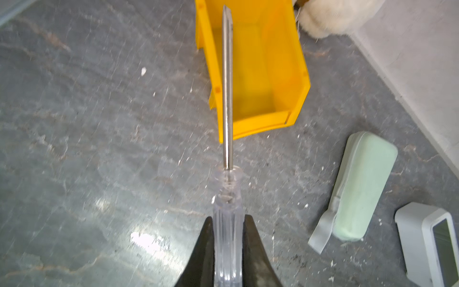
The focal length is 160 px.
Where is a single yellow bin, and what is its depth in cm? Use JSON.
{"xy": [263, 124], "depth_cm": 22.9}
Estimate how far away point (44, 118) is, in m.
0.207
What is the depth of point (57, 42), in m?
0.215
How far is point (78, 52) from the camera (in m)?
0.219
